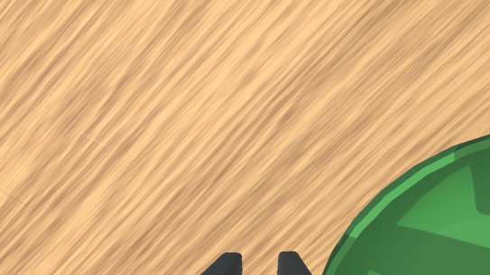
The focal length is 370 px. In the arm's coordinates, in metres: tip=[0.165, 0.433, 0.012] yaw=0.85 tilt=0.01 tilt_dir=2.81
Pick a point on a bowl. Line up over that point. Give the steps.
Bowl: pixel (468, 261)
Going straight down, the gripper lands at: (275, 180)
Offset right in the picture: about 0.103 m
Offset up in the picture: about -0.046 m
Picture right, in the arm's axes = (cos(yaw), sin(yaw)) = (cos(0.85), sin(0.85)) = (0.660, 0.751)
Picture up, in the arm's axes = (-sin(yaw), cos(yaw)) = (-0.751, 0.660)
Move = offset right * picture right + offset up * picture up = 0.103 * (0.660, 0.751) + (-0.046) * (-0.751, 0.660) = (0.103, 0.047) m
New position = tip + move = (0.165, 0.433) + (0.103, 0.047) = (0.268, 0.480) m
Length of the move = sqrt(0.103^2 + 0.047^2) = 0.113 m
Lined up before the move (within 0.02 m)? 0.113 >= 0.02, so no
